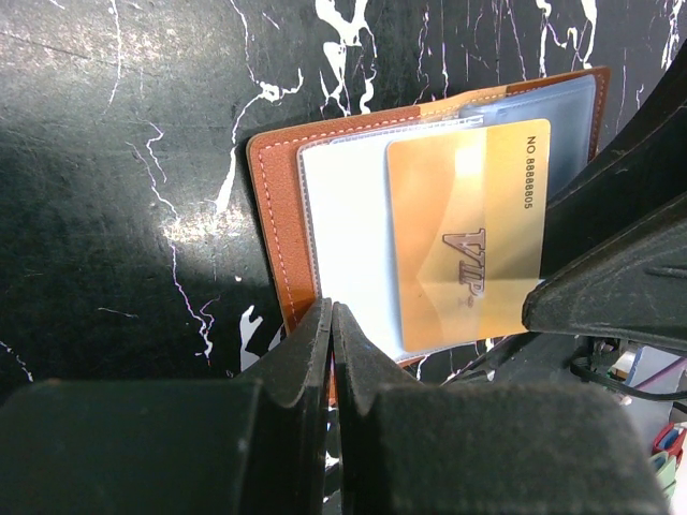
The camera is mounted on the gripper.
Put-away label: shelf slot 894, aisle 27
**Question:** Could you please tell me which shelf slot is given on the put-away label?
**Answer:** The label gives shelf slot 894.

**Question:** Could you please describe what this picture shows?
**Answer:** A gold-coloured card lies on an open brown stitched holder with clear sleeves, on a dark surface with white and pale purple streaks, with black gripper parts in view.

**Question:** I want to know how far the surface at (644, 111) is from the camera.
**Answer:** 0.149m

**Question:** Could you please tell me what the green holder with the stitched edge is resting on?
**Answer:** The holder is brown, not green; it's on a dark, streaked surface.

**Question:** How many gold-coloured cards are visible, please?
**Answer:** Just one.

